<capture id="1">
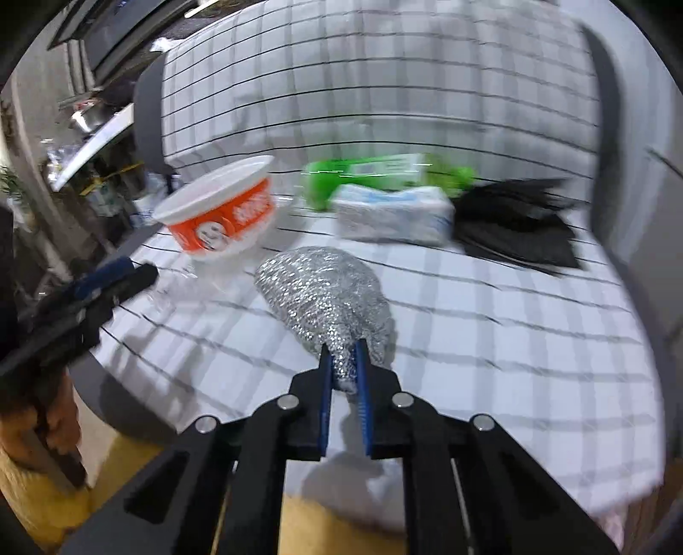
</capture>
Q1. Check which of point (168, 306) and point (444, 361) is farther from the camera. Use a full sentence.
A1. In this photo, of point (168, 306) and point (444, 361), the more distant one is point (168, 306).

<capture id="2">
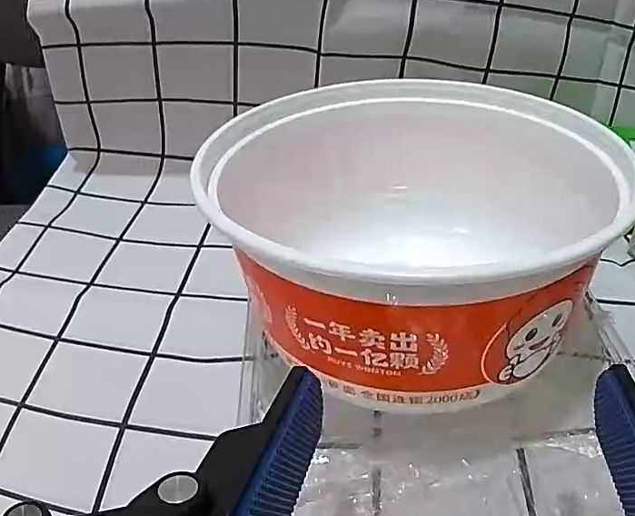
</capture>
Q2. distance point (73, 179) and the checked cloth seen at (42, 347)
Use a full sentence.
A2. A string stretched from point (73, 179) to the checked cloth seen at (42, 347) would measure 14.9 cm.

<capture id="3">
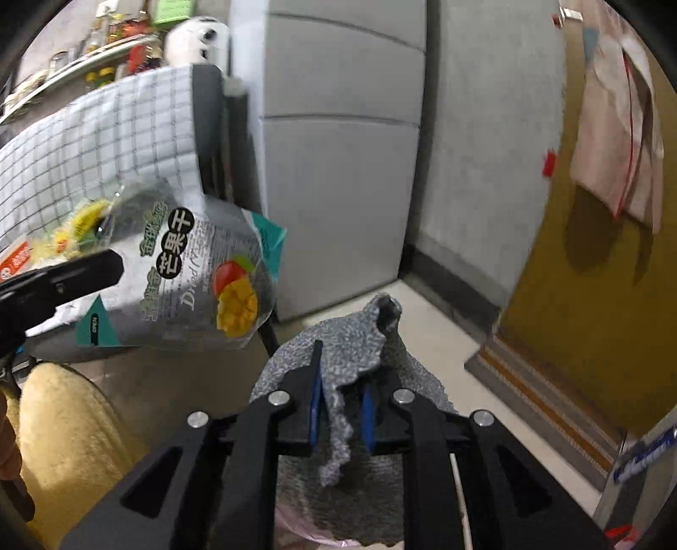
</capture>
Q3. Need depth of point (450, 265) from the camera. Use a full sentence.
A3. From the viewpoint of this photo, point (450, 265) is 88.3 cm away.

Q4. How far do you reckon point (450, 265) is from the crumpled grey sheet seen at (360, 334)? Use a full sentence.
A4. Point (450, 265) and the crumpled grey sheet seen at (360, 334) sit about 88.3 cm from each other.

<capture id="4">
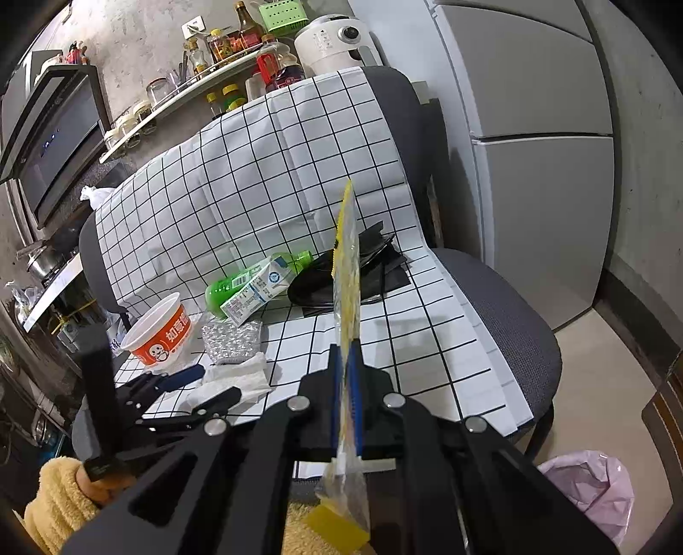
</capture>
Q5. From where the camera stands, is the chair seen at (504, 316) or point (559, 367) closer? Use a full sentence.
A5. Between the chair seen at (504, 316) and point (559, 367), the one that comes first in depth is point (559, 367).

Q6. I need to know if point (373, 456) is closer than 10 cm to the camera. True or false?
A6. true

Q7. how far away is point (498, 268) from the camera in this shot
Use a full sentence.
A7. The camera's distance to point (498, 268) comes out to 48.2 cm.

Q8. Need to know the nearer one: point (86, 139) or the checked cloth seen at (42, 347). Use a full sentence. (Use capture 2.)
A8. Looking at point (86, 139) and the checked cloth seen at (42, 347), what sits nearer the lens is the checked cloth seen at (42, 347).

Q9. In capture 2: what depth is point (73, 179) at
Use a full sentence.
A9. Point (73, 179) appears at a camera distance of 33.5 cm.

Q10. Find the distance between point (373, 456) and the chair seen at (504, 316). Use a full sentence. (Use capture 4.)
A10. The segment joining point (373, 456) and the chair seen at (504, 316) has a length of 24.1 cm.

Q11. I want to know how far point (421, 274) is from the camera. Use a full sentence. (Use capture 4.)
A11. The camera's distance to point (421, 274) comes out to 36.1 cm.

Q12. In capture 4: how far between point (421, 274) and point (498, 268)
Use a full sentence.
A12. The direct distance between point (421, 274) and point (498, 268) works out to 24.9 cm.

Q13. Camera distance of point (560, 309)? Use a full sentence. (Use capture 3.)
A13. From where the picture was taken, point (560, 309) is about 51.7 cm away.

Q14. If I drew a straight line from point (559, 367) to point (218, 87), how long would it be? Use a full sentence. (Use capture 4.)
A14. The distance of point (559, 367) from point (218, 87) is about 108.1 cm.

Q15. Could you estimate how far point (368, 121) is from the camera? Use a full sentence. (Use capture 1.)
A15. The camera sees point (368, 121) at a depth of 28.7 cm.

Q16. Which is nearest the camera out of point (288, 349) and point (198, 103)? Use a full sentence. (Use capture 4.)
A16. Measured from the camera, the closer of point (288, 349) and point (198, 103) is point (288, 349).

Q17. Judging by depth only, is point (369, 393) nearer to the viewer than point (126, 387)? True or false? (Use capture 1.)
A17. true

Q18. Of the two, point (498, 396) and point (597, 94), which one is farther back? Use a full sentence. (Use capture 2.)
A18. Out of point (498, 396) and point (597, 94), the one further from the camera is point (597, 94).

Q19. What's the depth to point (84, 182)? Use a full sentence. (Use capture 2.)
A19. The distance between the lens and point (84, 182) is 33.5 cm.

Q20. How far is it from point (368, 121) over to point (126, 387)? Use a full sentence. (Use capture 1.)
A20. The direct distance between point (368, 121) and point (126, 387) works out to 39.4 cm.

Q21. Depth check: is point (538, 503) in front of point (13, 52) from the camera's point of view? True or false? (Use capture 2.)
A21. true

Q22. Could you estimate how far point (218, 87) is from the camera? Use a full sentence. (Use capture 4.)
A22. Measured from the camera, point (218, 87) is 62.7 cm away.

